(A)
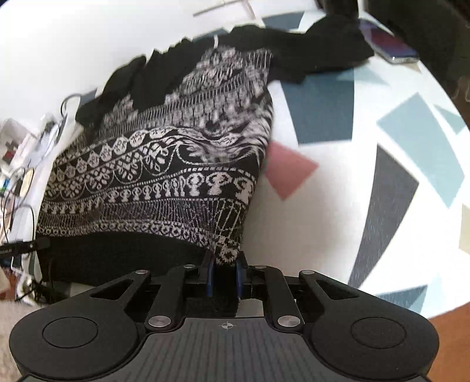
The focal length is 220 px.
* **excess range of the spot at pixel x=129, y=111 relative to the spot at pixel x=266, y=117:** 12.3 cm
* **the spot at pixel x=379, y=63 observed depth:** 22.9 cm
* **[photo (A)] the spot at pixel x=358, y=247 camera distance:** 16.5 cm
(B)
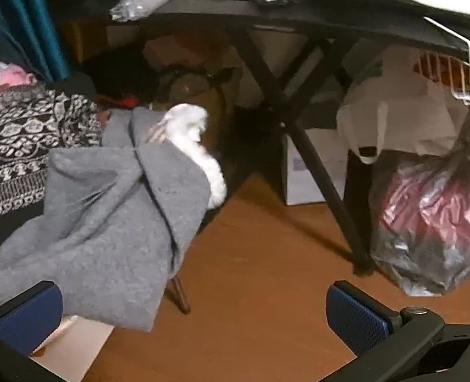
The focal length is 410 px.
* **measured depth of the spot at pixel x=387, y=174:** 96.8 cm
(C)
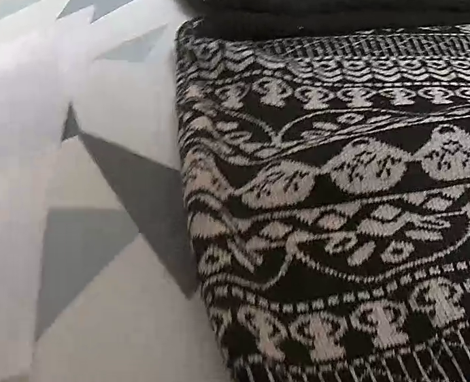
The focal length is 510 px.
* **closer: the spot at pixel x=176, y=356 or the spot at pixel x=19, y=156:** The spot at pixel x=176, y=356
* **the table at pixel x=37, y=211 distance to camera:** 24.5 cm
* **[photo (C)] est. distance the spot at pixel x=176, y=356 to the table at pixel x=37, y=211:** 11.5 cm
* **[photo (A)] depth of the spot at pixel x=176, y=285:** 7.7 cm
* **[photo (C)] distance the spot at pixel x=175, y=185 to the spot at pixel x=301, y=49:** 12.8 cm
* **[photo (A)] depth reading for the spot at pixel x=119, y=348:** 4.2 cm
